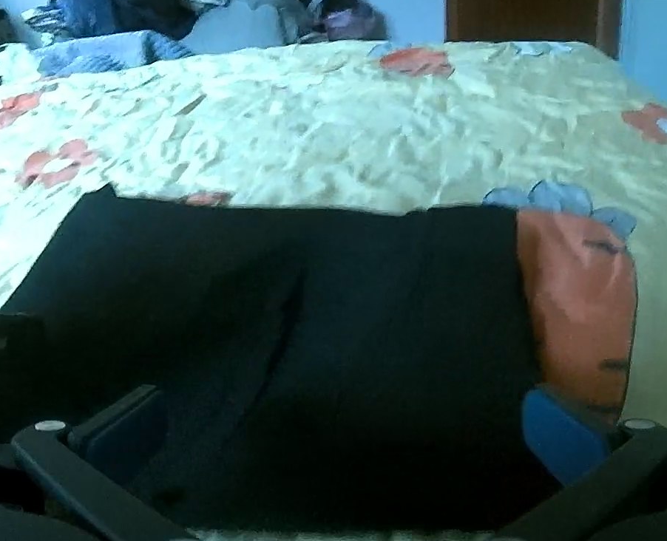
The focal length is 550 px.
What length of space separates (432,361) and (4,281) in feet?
0.962

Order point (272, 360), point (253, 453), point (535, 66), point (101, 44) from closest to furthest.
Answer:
point (253, 453)
point (272, 360)
point (535, 66)
point (101, 44)

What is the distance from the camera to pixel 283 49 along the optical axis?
747mm

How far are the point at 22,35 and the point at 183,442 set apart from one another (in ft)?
10.223

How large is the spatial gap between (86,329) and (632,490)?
247 mm

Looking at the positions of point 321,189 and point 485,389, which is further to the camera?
point 321,189

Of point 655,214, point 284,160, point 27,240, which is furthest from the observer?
point 284,160

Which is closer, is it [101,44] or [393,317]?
[393,317]

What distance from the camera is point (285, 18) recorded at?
198.5 cm

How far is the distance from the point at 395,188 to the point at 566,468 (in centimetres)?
28.8

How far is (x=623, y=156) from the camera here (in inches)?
15.34

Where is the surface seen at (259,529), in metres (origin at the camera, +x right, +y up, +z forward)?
(-0.026, -0.089, 0.175)

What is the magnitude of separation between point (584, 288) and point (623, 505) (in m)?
0.227

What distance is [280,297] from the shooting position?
0.826 ft

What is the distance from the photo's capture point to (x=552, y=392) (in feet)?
0.397

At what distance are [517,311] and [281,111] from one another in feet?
1.253

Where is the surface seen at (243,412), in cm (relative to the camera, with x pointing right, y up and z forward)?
(-3.4, -5.4, 20.4)

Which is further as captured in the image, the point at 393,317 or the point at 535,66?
the point at 535,66

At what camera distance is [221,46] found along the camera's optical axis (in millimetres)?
1891

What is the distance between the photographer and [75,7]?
1.667 m

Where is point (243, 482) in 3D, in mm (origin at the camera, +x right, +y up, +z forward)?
(-32, -74, 182)

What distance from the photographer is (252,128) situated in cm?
50.1

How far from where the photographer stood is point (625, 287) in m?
0.266
